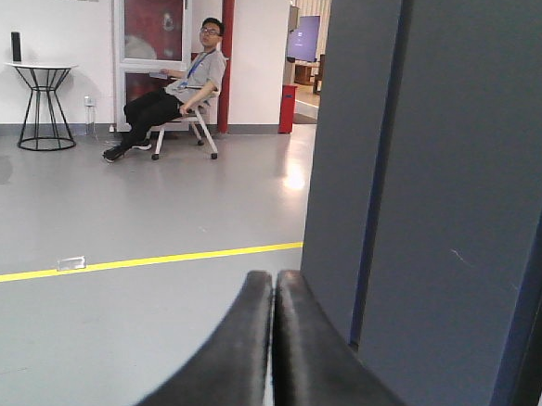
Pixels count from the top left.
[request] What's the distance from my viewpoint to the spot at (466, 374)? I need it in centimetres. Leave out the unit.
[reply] 113.5
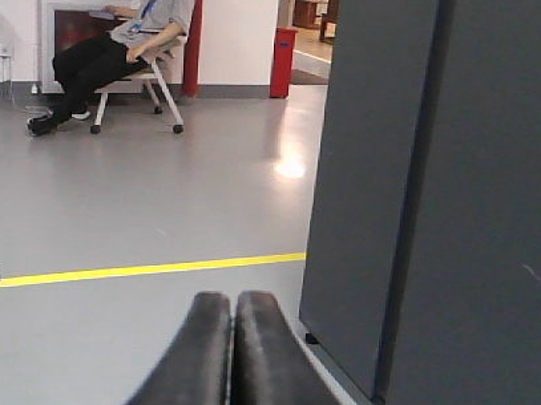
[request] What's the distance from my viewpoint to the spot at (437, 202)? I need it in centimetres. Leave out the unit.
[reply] 136.4
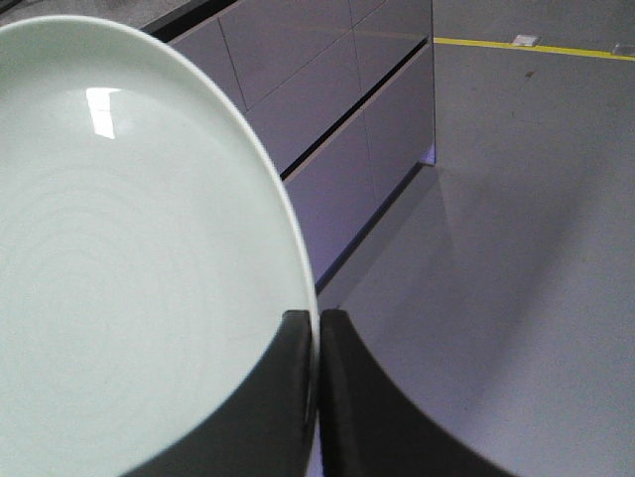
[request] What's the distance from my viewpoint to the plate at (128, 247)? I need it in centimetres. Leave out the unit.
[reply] 16.8
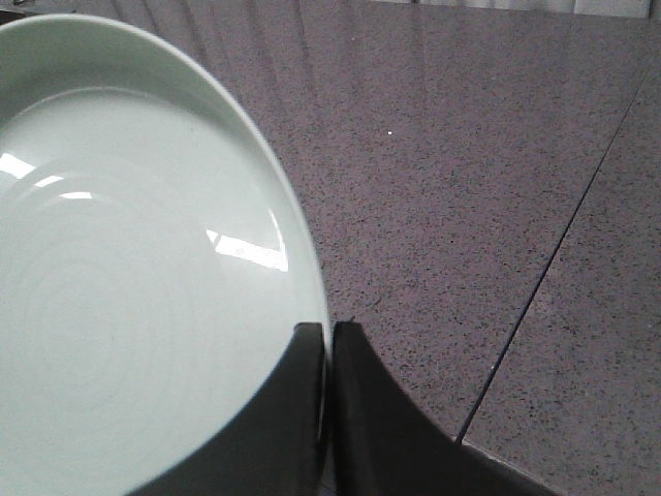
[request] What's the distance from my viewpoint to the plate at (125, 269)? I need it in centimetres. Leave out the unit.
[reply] 15.2
